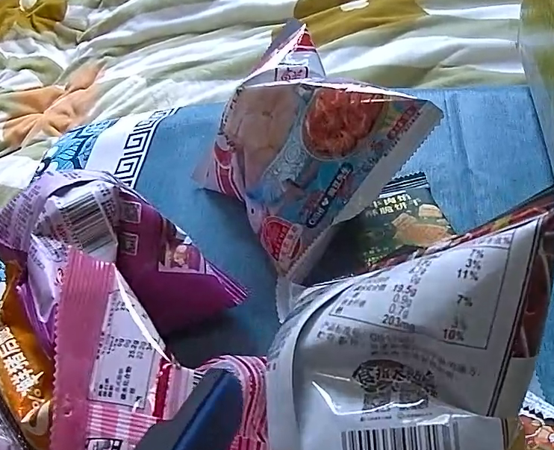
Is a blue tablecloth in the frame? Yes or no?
Yes
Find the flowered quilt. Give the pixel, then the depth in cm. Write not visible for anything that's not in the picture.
column 181, row 28, 83.6 cm
